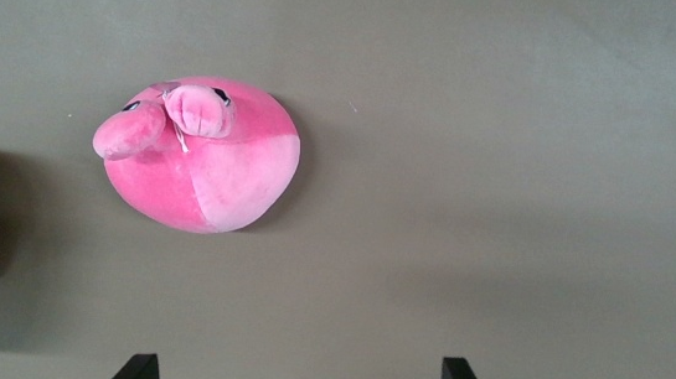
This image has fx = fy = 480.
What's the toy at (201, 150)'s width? Maybe 169 millimetres.
